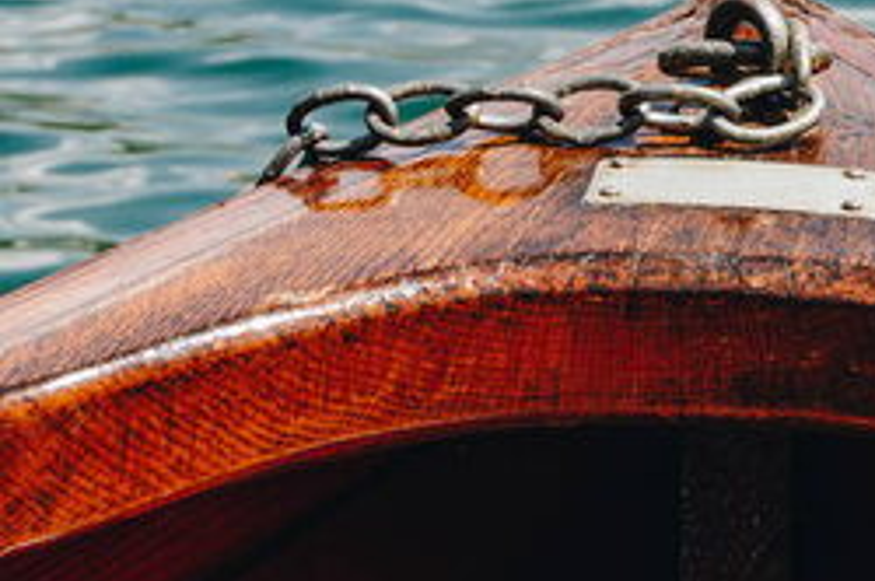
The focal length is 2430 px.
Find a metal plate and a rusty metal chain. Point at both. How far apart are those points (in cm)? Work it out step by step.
Metal plate: pixel (740, 187), depth ≈ 103.9 cm
Rusty metal chain: pixel (673, 106), depth ≈ 118.9 cm
Offset in the image plane ≈ 4.5 cm
Depth offset = 118.9 - 103.9 = 15.0 cm
Straight-line distance = √(offset in the image plane² + depth offset²) = √(4.5² + 15.0²) = 15.7 cm
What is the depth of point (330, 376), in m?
0.965
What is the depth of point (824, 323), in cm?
95.5
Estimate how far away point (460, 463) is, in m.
1.300
